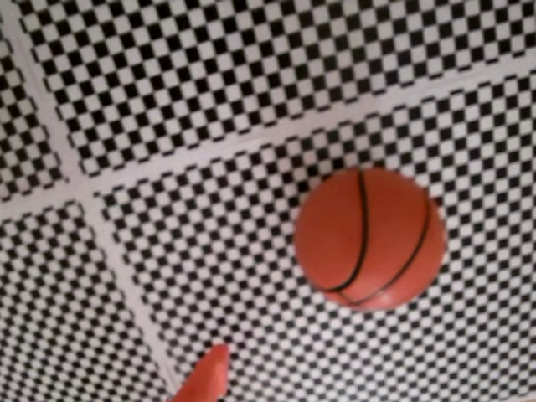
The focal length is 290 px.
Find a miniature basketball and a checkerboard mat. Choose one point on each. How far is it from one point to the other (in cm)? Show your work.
Miniature basketball: pixel (368, 239), depth ≈ 10.2 cm
Checkerboard mat: pixel (210, 100), depth ≈ 13.2 cm
Difference across the image ≈ 8.5 cm
Depth difference = 13.2 - 10.2 = 3.0 cm
Distance = √(difference across the image² + depth difference²) = √(8.5² + 3.0²) = 9.0 cm
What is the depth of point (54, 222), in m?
0.152
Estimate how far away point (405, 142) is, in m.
0.139
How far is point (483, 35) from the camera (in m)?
0.123
